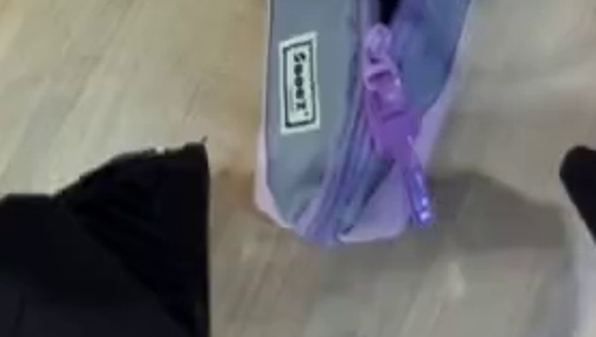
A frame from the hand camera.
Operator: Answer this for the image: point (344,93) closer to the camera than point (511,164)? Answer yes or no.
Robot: yes
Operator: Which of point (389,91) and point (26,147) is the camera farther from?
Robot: point (26,147)
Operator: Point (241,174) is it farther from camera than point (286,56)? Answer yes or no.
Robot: yes
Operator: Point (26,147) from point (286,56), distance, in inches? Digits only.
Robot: 5.5
